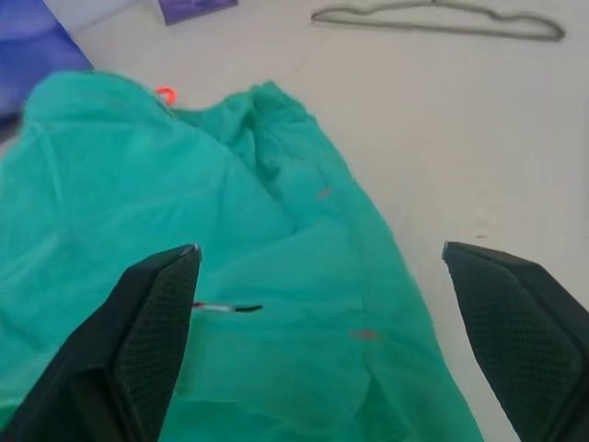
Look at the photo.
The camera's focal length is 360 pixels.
Checking: how far is the surface at column 32, row 257 from my camera right now? (in mm) Answer in JSON. -> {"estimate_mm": 209}
what is distance between the surface at column 495, row 27 and the surface at column 520, row 29
(in mm) Answer in JSON. -> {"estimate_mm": 24}
In this image, which is closer: the surface at column 288, row 105 or the surface at column 139, row 354? Answer in JSON. -> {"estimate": "surface at column 139, row 354"}
the depth at the surface at column 53, row 219? (in mm) Answer in JSON. -> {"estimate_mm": 225}
Range to the surface at column 130, row 355? (in mm) Answer in JSON. -> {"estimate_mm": 61}
